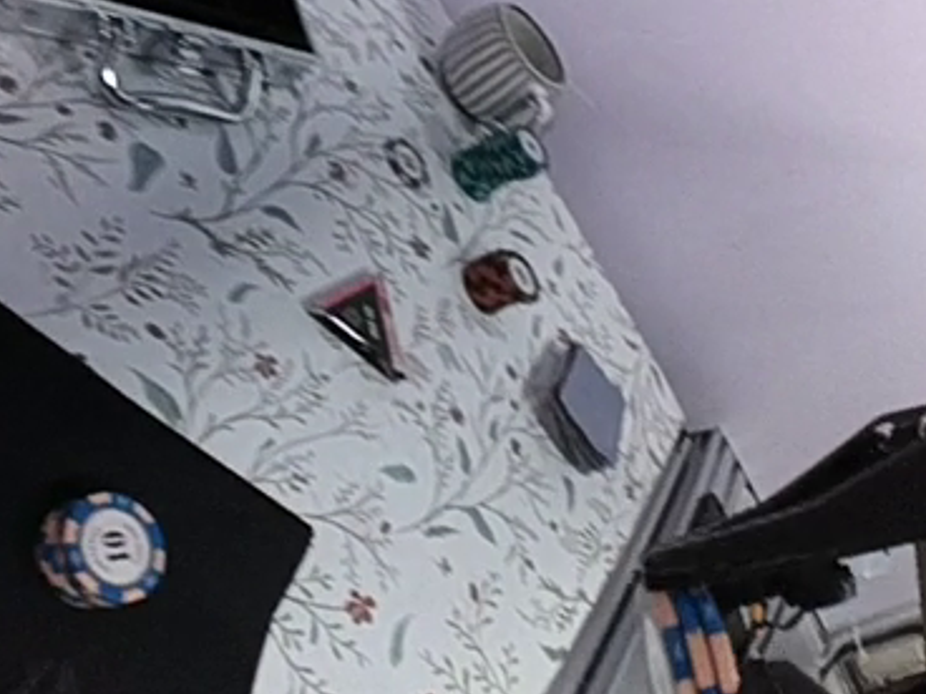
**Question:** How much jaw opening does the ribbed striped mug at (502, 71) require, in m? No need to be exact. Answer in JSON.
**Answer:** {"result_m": 0.10}

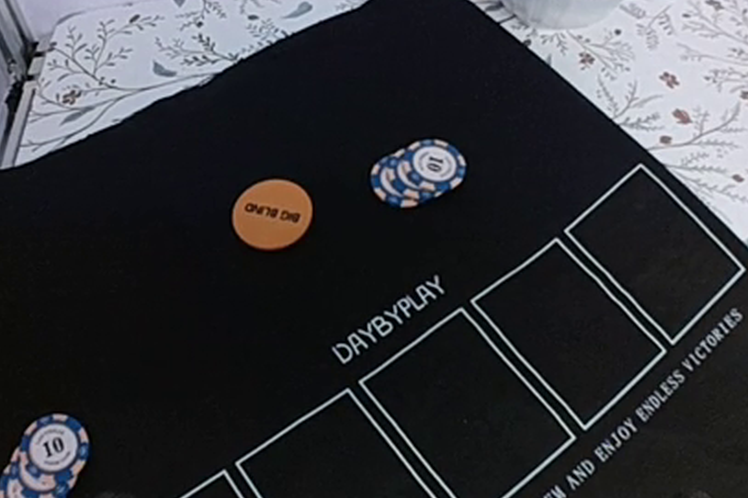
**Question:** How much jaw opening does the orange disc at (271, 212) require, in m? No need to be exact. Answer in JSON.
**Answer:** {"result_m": 0.05}

